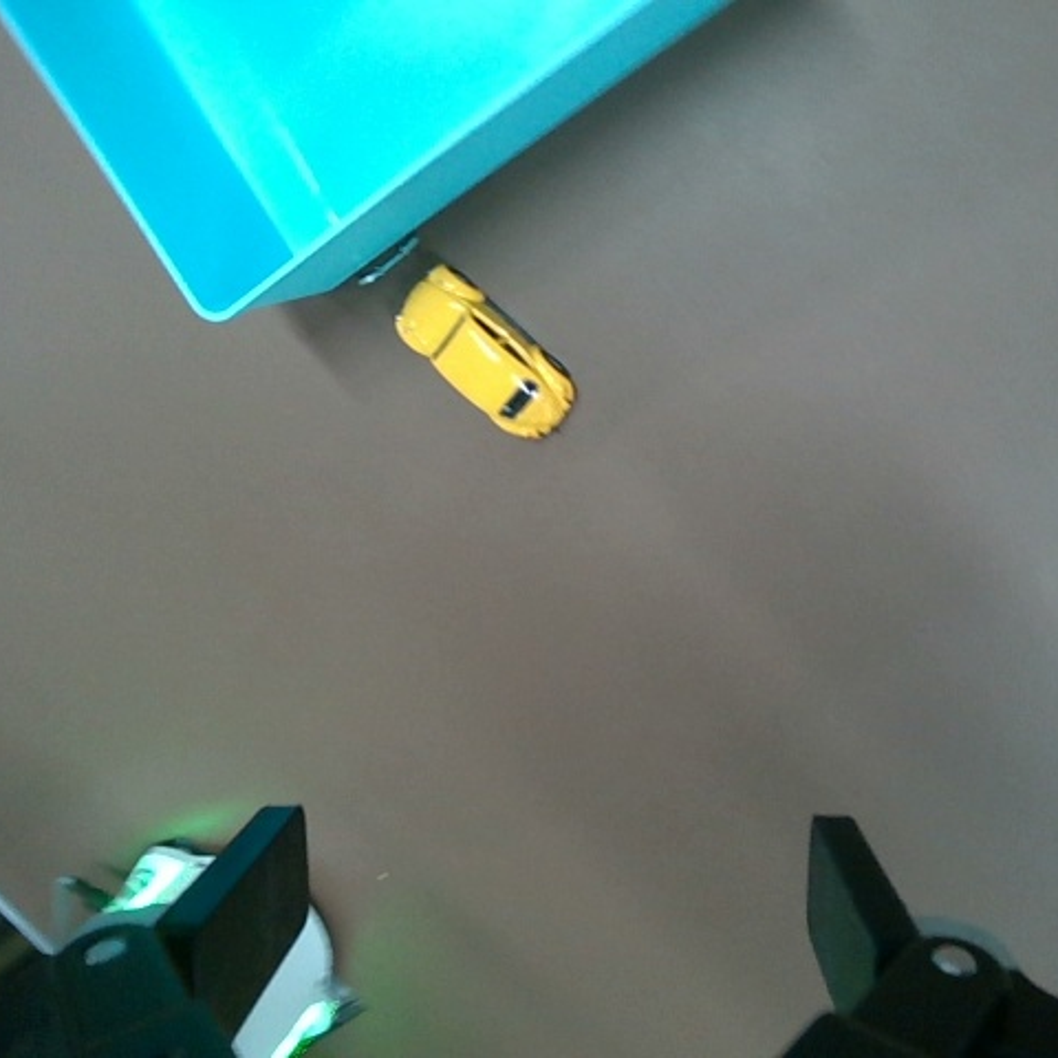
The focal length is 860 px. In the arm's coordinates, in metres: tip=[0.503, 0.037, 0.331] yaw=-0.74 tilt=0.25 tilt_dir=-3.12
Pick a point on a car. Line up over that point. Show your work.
Car: at (486, 380)
Where the gripper would land: (704, 495)
Gap right in the picture: about -0.112 m
Gap up in the picture: about 0.067 m
Picture right, in the arm's axes = (cos(yaw), sin(yaw)) = (cos(-0.74), sin(-0.74)) = (0.738, -0.674)
Picture up, in the arm's axes = (-sin(yaw), cos(yaw)) = (0.674, 0.738)
Move = gap right * picture right + gap up * picture up = -0.112 * (0.738, -0.674) + 0.067 * (0.674, 0.738) = (-0.037, 0.125) m
Target = tip + move = (0.503, 0.037) + (-0.037, 0.125) = (0.466, 0.162) m
Length of the move = sqrt((-0.037)^2 + 0.125^2) = 0.130 m
Lined up before moving (within 0.02 m)? 0.130 >= 0.02, so no
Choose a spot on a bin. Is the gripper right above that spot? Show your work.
Bin: at (342, 131)
Where the gripper would land: (704, 495)
Gap right in the picture: about -0.198 m
Gap up in the picture: about 0.199 m
Picture right, in the arm's axes = (cos(yaw), sin(yaw)) = (cos(-0.74), sin(-0.74)) = (0.738, -0.674)
Picture up, in the arm's axes = (-sin(yaw), cos(yaw)) = (0.674, 0.738)
Move = gap right * picture right + gap up * picture up = -0.198 * (0.738, -0.674) + 0.199 * (0.674, 0.738) = (-0.012, 0.280) m
Target = tip + move = (0.503, 0.037) + (-0.012, 0.280) = (0.491, 0.317) m
Length of the move = sqrt((-0.012)^2 + 0.280^2) = 0.280 m
Lined up (within 0.02 m)? 0.280 >= 0.02, so no
